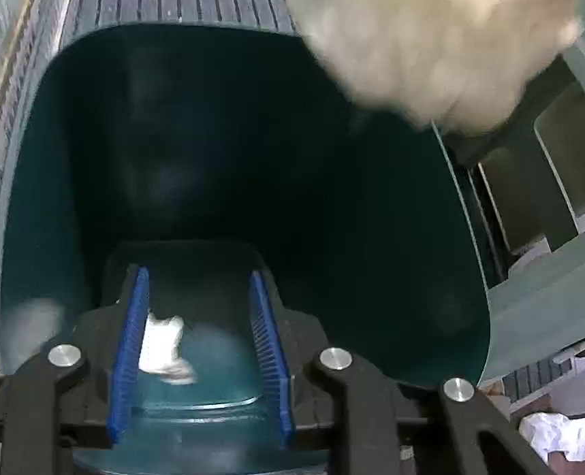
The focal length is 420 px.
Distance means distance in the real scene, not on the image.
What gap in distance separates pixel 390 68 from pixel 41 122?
16.6cm

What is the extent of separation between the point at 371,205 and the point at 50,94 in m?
0.221

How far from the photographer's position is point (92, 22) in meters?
0.519

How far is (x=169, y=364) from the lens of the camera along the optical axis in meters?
0.395

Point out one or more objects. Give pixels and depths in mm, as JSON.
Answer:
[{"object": "trash bin", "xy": [238, 157], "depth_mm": 321}, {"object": "small crumpled white tissue scrap", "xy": [165, 349], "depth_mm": 398}]

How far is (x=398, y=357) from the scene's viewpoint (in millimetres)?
258

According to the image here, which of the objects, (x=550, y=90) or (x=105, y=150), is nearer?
(x=105, y=150)

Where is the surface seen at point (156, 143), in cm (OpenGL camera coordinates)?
(-9.6, 6.6, -28.2)

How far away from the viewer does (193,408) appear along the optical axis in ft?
1.279

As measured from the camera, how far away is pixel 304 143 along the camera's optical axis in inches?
12.31

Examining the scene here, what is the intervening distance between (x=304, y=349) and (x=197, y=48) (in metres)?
0.195

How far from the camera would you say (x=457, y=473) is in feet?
0.187

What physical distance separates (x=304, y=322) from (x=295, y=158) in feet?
0.805

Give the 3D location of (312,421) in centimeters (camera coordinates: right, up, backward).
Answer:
(0.5, -3.3, -7.0)

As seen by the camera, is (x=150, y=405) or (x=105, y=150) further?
(x=150, y=405)

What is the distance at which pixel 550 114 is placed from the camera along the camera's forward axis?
509 millimetres

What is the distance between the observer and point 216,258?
44.5cm

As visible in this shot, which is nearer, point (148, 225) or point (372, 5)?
point (372, 5)
